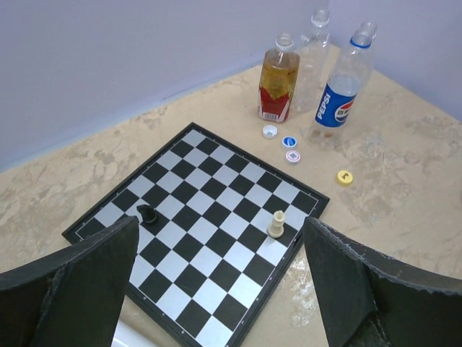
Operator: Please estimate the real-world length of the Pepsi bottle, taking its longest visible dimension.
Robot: Around 21.8 centimeters.
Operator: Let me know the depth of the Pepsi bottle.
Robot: Around 45.4 centimeters.
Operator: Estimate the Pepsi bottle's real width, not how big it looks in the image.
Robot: Around 5.3 centimeters.
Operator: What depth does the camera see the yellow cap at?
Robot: Around 53.2 centimeters.
